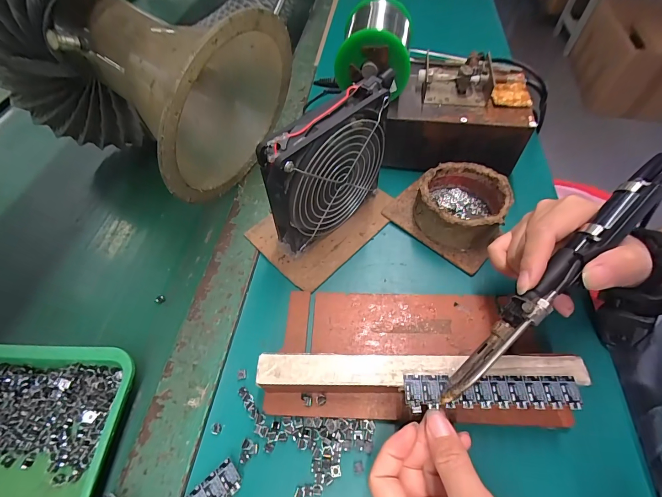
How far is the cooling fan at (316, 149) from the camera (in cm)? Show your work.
Edge pixels: (258, 163), (394, 77)
True span ≈ 14.3 cm
Span in pixels = √((394 − 258)² + (163 − 77)²) = 161 px
Focal length ≈ 320 px
Distance from the camera = focal length × true span ÷ span in pixels = 320 × 14.3 ÷ 161 = 28.4 cm
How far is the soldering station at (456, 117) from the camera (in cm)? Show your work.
Edge pixels: (387, 115), (537, 116)
True span ≈ 16.8 cm
Span in pixels = √((537 − 387)² + (116 − 115)²) = 150 px
Distance from the camera = focal length × true span ÷ span in pixels = 320 × 16.8 ÷ 150 = 35.8 cm
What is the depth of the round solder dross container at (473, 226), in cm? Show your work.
Edge pixels: (413, 203), (513, 203)
True span ≈ 9.8 cm
Span in pixels = 513 − 413 = 100 px
Distance from the camera = focal length × true span ÷ span in pixels = 320 × 9.8 ÷ 100 = 31.4 cm
